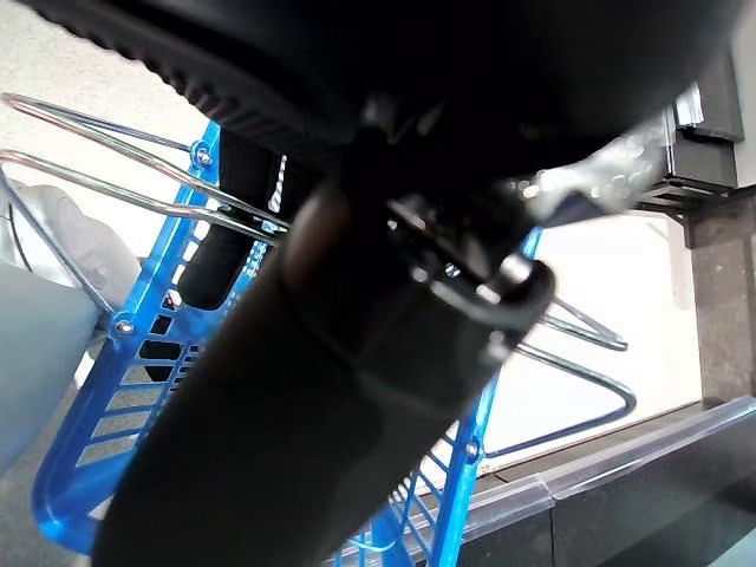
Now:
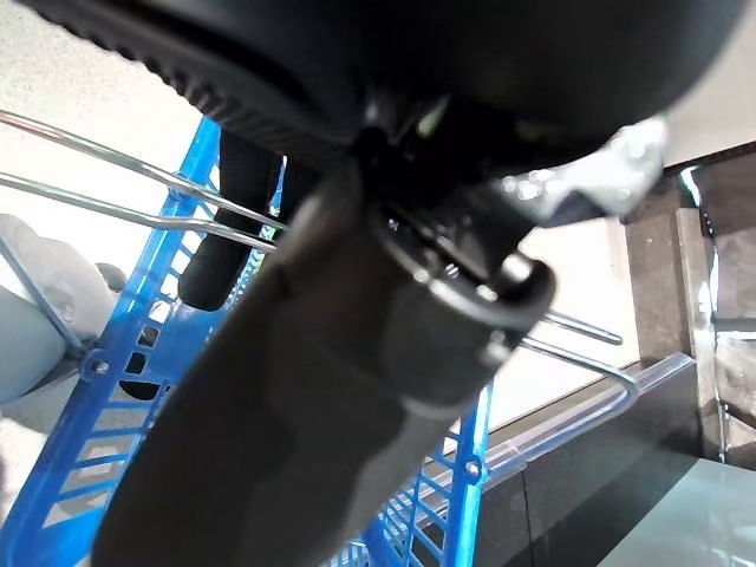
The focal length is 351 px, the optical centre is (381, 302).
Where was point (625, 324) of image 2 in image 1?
[686, 358]
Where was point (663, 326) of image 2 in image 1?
[731, 364]
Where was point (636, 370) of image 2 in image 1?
[696, 410]
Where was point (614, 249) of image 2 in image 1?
[678, 275]
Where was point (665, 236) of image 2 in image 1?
[738, 264]
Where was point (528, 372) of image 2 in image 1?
[568, 402]
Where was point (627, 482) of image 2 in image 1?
[675, 536]
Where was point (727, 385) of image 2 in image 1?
out of view
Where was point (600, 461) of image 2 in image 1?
[644, 508]
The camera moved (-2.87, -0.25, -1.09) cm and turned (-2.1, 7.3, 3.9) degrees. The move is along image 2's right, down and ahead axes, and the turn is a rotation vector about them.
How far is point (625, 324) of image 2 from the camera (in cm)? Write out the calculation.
In image 1: (686, 358)
Lens distortion: small
Without the rotation = (686, 358) rotated by (2.1, -7.3, -3.9) degrees = (616, 323)
Disparity in x = 616 - 625 = -9 px, too small to triangulate
Depth ≈ 106.9 cm
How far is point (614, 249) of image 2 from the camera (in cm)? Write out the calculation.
In image 1: (678, 275)
Lens distortion: small
Without the rotation = (678, 275) rotated by (2.1, -7.3, -3.9) degrees = (607, 248)
Disparity in x = 607 - 614 = -7 px, too small to triangulate
Depth ≈ 106.2 cm
